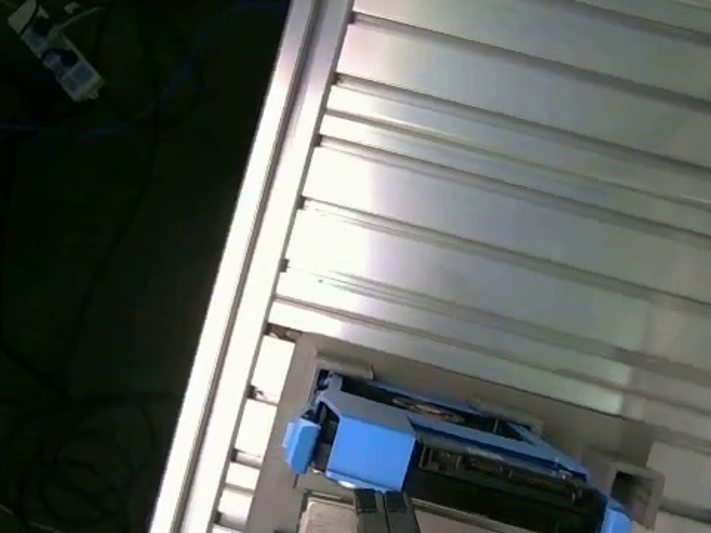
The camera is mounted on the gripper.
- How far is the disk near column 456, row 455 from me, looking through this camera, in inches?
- 7.8 inches
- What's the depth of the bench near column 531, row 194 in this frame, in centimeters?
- 36.0 centimeters
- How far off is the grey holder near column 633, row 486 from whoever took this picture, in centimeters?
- 31.7 centimeters
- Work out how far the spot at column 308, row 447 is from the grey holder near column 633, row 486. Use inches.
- 8.6 inches
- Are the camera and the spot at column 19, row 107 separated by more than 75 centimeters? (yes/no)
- Yes
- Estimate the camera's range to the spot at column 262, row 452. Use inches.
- 13.7 inches
